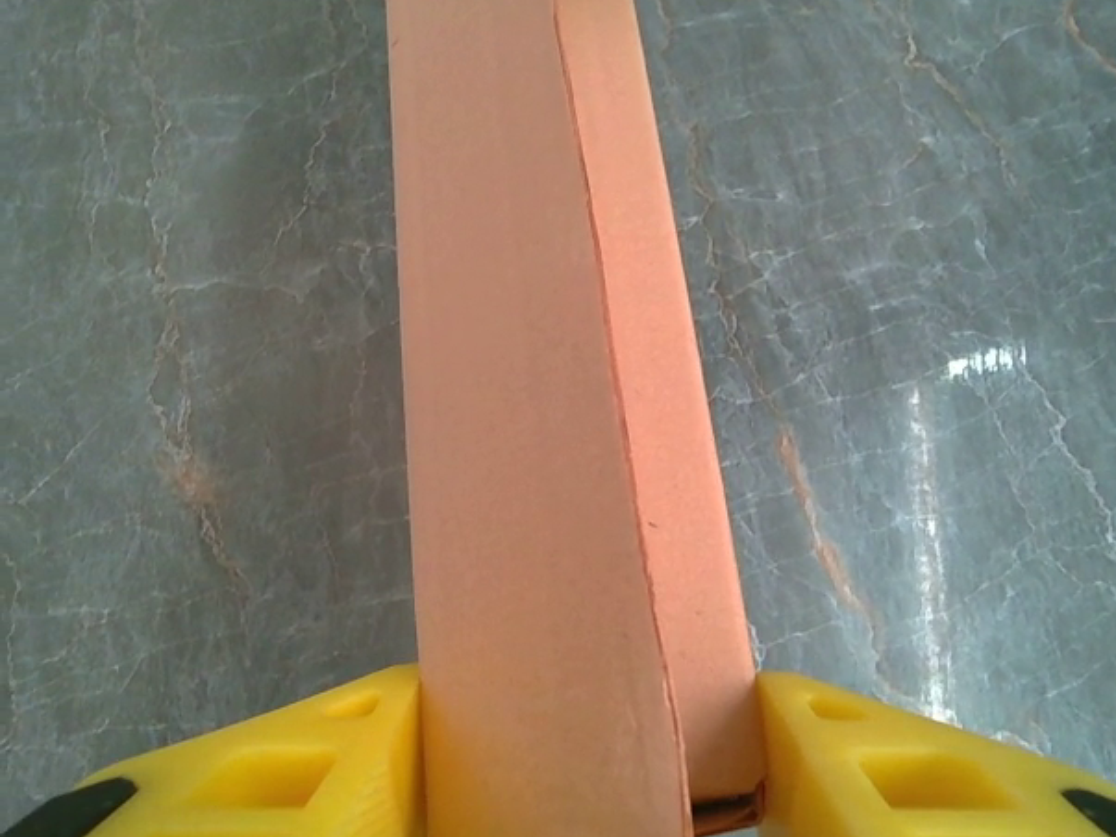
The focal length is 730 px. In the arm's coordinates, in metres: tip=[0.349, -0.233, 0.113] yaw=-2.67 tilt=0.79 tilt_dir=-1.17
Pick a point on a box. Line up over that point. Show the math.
Box: pixel (519, 362)
Where the gripper would land: (592, 706)
Error right in the image ~ -0.010 m
Error up in the image ~ 0.042 m
Image right, in the arm's axes = (cos(yaw), sin(yaw)) = (cos(-2.67), sin(-2.67)) = (-0.891, -0.454)
Image up, in the arm's axes = (-sin(yaw), cos(yaw)) = (0.454, -0.891)
Move = error right * image right + error up * image up = -0.010 * (-0.891, -0.454) + 0.042 * (0.454, -0.891) = (0.028, -0.033) m
New position = tip + move = (0.349, -0.233) + (0.028, -0.033) = (0.377, -0.266) m
Distance to move = sqrt(0.028**2 + (-0.033)**2) = 0.043 m
Lined up already (within 0.02 m)? 0.043 >= 0.02, so no
